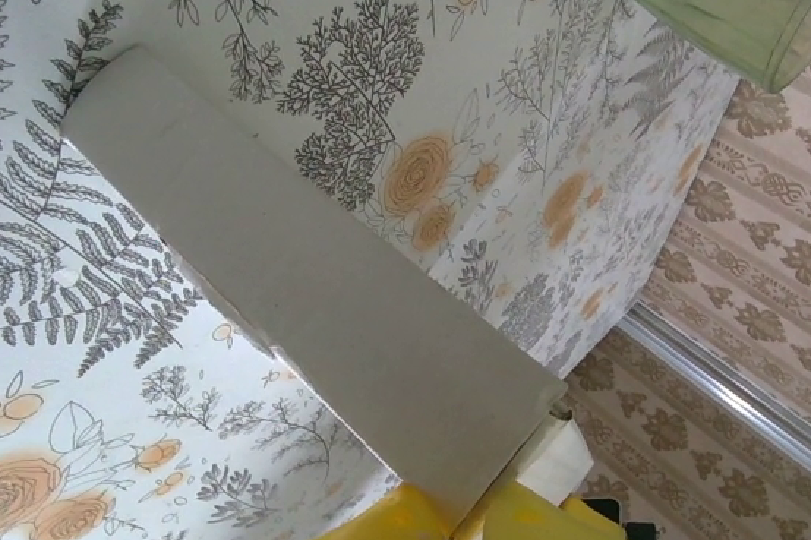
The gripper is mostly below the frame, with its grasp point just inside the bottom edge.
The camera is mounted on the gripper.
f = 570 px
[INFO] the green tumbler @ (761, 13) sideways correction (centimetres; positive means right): 11.0
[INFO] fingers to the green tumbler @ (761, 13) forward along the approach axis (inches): 6.4
